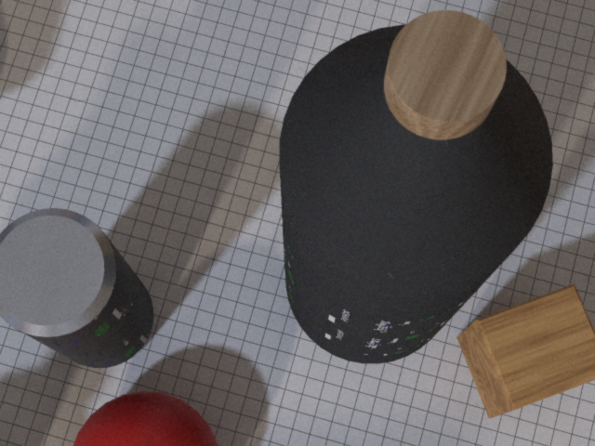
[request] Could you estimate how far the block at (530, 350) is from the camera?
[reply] 0.518 m
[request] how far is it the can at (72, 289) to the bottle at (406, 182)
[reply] 0.185 m
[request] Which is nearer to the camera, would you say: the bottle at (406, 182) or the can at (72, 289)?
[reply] The bottle
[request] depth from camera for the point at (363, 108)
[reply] 0.321 m
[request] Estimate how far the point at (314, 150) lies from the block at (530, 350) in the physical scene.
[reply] 0.214 m
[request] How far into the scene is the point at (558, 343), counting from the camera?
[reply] 0.518 m
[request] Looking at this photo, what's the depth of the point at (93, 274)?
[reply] 0.458 m
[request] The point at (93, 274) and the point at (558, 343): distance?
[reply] 0.212 m
